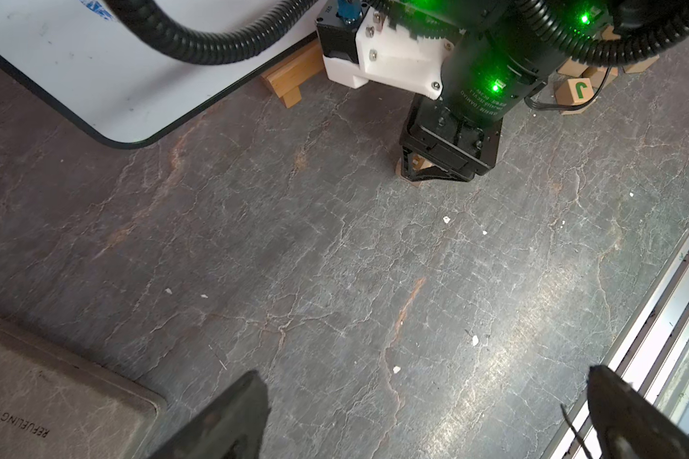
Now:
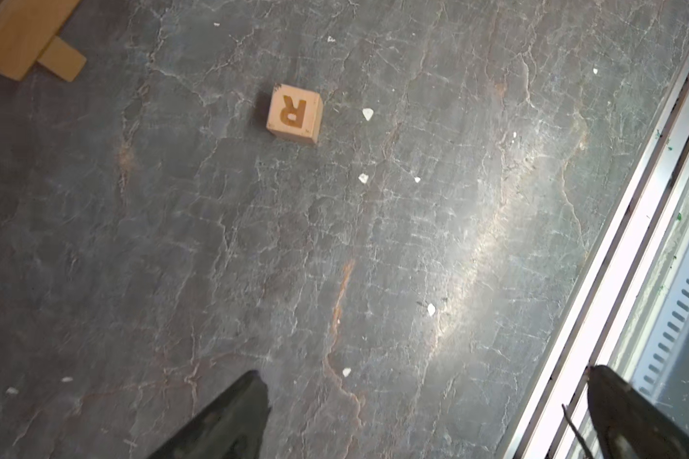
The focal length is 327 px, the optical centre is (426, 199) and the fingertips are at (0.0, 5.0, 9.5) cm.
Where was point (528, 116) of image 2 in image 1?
[575, 212]
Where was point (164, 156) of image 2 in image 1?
[323, 165]
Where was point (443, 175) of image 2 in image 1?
[504, 236]
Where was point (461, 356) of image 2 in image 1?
[492, 393]
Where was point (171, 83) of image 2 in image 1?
[343, 124]
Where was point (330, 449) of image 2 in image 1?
[365, 437]
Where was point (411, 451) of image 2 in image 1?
out of view
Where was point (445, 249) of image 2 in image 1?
[495, 293]
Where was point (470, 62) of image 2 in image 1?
[537, 163]
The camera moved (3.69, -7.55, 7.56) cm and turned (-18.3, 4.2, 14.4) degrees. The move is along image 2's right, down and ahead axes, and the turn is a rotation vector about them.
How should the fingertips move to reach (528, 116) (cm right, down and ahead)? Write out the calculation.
In image 1: (575, 212)
Lens distortion: small, but non-square pixels can throw off triangulation
Estimated depth ≈ 29.2 cm
Right of the camera ≈ 9.0 cm
Down from the camera ≈ -6.9 cm
Offset = (right, down, depth) − fingertips = (9.0, -6.9, 29.2) − (0.0, 5.0, 9.5) = (9.0, -11.9, 19.7) cm
Between the fingers? no
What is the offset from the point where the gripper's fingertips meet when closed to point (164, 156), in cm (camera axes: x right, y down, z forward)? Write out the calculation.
In image 1: (323, 165)
Lens distortion: small
Without the rotation = (323, 165) rotated by (18.3, -4.2, -14.4) degrees = (267, 85)
Shift in x = 267 − 164 = 103 px
Pixels from centre = 267 − 426 = -159 px
Depth = (focal length × move right − pixels from centre × move ahead) / shift = (327 × 3.69 − (-159) × 7.56) / 103 = (1206.63 − (-1202.04)) / 103 = 2408.67 / 103 = 23.4 cm
Right of the camera ≈ -18.8 cm
Down from the camera ≈ -2.9 cm
Offset = (right, down, depth) − fingertips = (-18.8, -2.9, 23.4) − (0.0, 5.0, 9.5) = (-18.8, -7.9, 13.9) cm
Between the fingers? no
